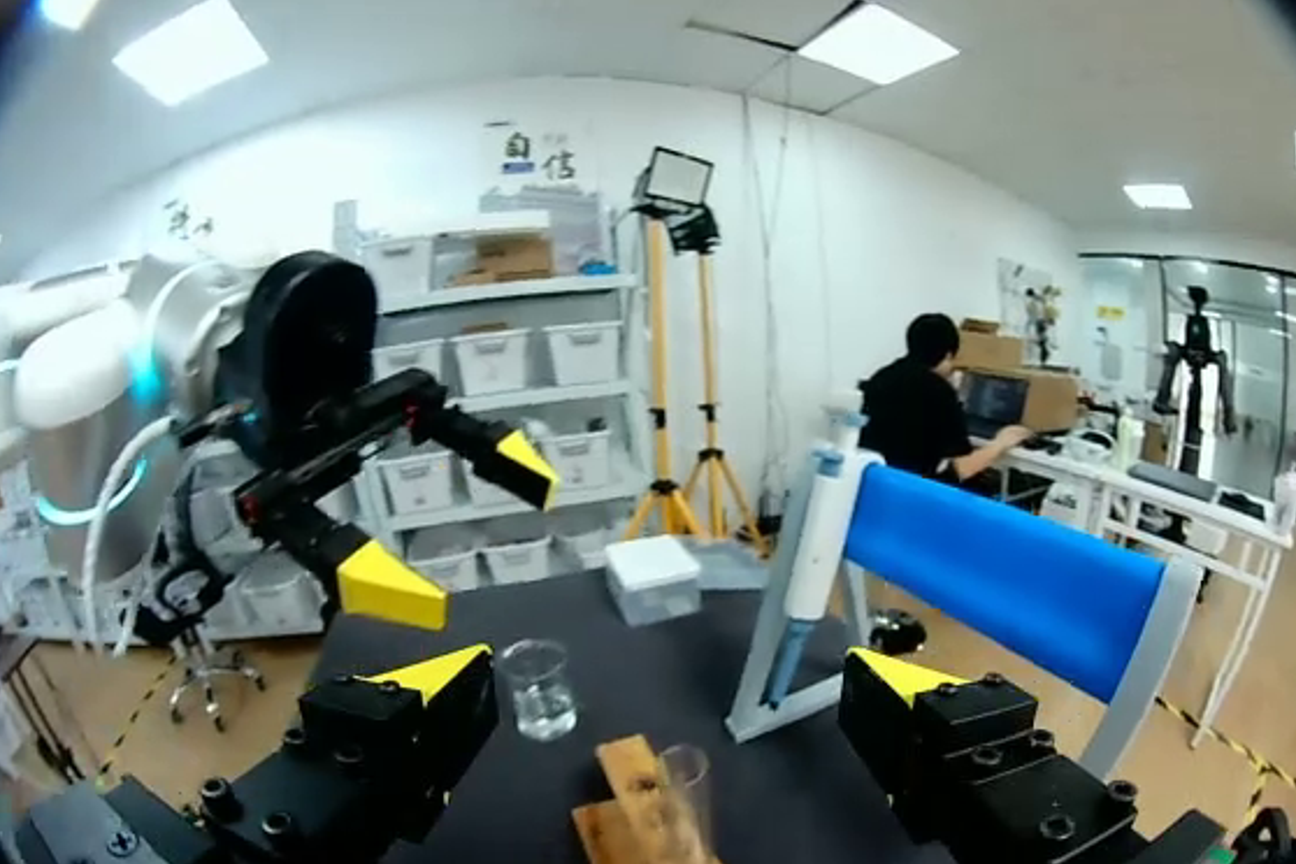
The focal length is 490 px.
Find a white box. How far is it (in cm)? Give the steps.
Location: (653, 572)
Edges: (611, 588), (700, 570)
Size in the image = sqrt((700 - 611)^2 + (588 - 570)^2) = 91 px
True size: about 11.6 cm
Distance = focal length * true size / size in the image = 490 * 11.6 / 91 = 62.5 cm
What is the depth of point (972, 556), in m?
0.23
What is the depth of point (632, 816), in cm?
24.9
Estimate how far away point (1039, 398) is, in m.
2.48
